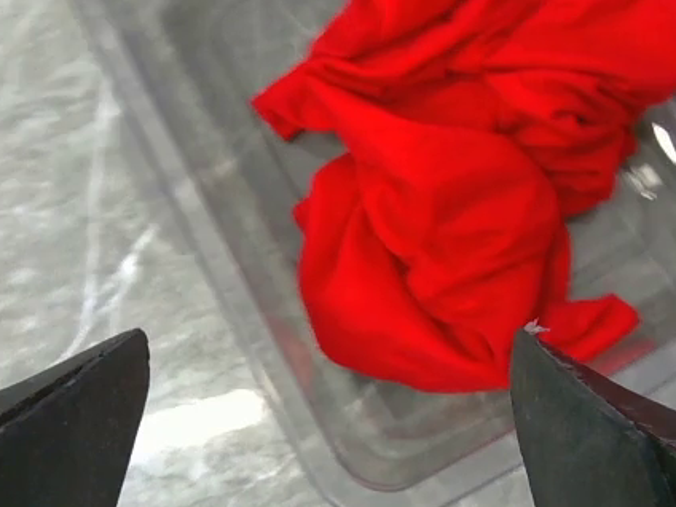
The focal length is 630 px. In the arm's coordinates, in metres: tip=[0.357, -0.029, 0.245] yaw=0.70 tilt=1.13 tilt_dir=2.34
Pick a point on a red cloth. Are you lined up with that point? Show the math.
Red cloth: pixel (514, 26)
Spot straight below the gripper: (396, 399)
Error right in the picture ≈ 0.073 m
Error up in the picture ≈ 0.196 m
Picture right, in the arm's axes = (cos(yaw), sin(yaw)) = (cos(0.70), sin(0.70)) = (0.765, 0.644)
Picture up, in the arm's axes = (-sin(yaw), cos(yaw)) = (-0.644, 0.765)
Move = error right * picture right + error up * picture up = 0.073 * (0.765, 0.644) + 0.196 * (-0.644, 0.765) = (-0.070, 0.197) m
New position = tip + move = (0.357, -0.029) + (-0.070, 0.197) = (0.287, 0.168) m
Distance to move = sqrt((-0.070)^2 + 0.197^2) = 0.209 m
Lined up (within 0.02 m)? 0.209 >= 0.02, so no
